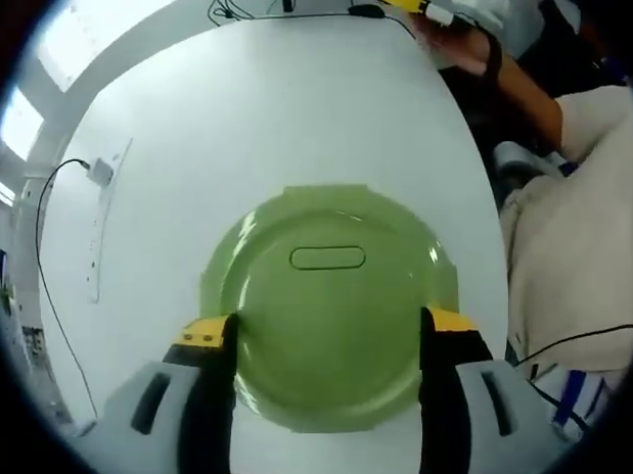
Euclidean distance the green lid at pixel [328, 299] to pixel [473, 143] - 282 mm
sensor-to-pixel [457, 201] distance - 201 mm
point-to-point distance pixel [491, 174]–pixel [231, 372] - 556 mm
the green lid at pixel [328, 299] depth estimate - 115 mm
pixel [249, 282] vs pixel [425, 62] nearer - pixel [249, 282]
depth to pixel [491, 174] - 358 mm
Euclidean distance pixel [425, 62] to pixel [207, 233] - 450 mm
